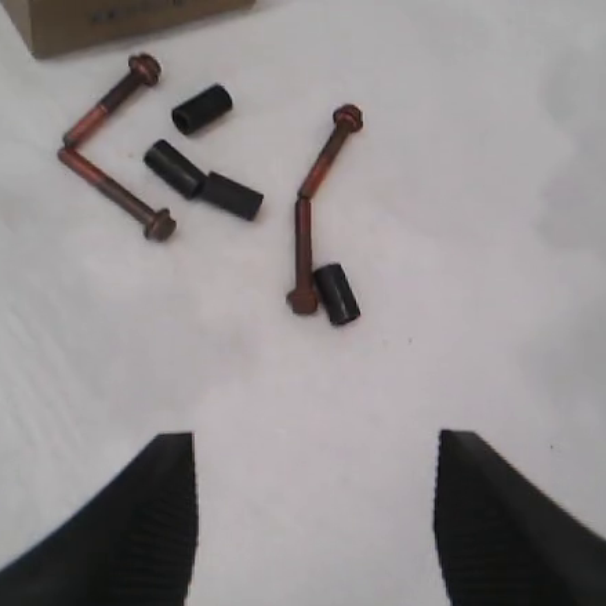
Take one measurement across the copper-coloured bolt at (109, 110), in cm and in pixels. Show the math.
Actual size ≈ 6.7 cm
Endpoints: (82, 143), (153, 58)
Size in pixels = sqrt((153 - 82)^2 + (143 - 58)^2) = 111 px
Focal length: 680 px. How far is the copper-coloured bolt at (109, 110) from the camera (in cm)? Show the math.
Distance from the camera = focal length * actual size / size in pixels = 680 * 6.7 / 111 = 41.0 cm
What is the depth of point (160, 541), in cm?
9.5
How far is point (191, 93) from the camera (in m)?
0.43
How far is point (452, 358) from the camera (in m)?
0.42
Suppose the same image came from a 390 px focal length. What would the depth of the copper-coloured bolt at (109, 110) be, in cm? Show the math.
Distance from the camera = focal length * actual size / size in pixels = 390 * 6.7 / 111 = 23.5 cm
